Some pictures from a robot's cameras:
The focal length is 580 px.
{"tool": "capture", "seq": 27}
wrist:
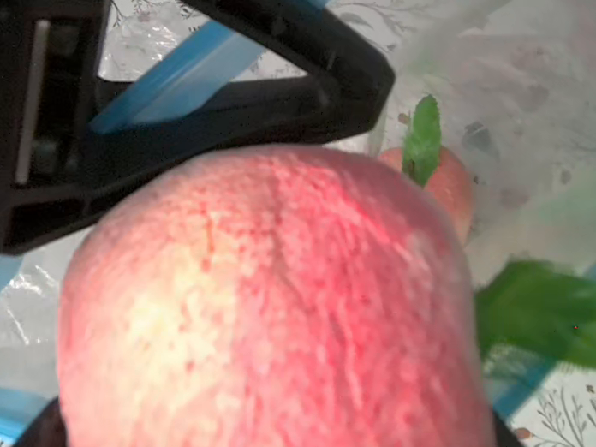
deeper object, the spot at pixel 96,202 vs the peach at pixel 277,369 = spot at pixel 96,202
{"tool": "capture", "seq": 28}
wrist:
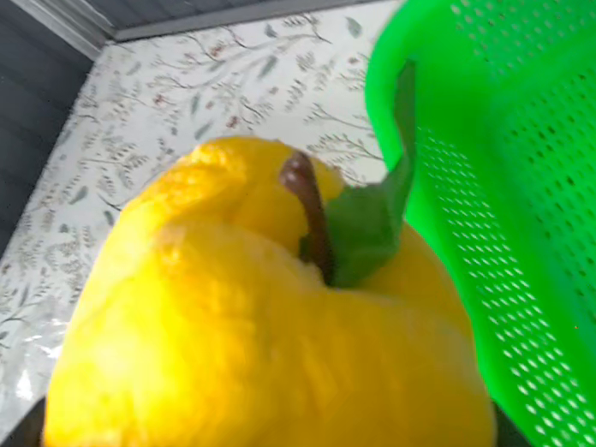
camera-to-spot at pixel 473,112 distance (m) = 0.39
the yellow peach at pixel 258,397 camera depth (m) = 0.07
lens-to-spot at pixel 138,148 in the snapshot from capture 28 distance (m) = 0.65
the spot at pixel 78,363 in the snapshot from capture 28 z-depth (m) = 0.07
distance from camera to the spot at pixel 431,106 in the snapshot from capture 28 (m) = 0.37
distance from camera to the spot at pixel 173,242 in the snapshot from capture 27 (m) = 0.08
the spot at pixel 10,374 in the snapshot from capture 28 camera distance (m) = 0.63
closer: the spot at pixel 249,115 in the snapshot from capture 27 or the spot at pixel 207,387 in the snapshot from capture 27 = spot at pixel 207,387 in the snapshot from capture 27
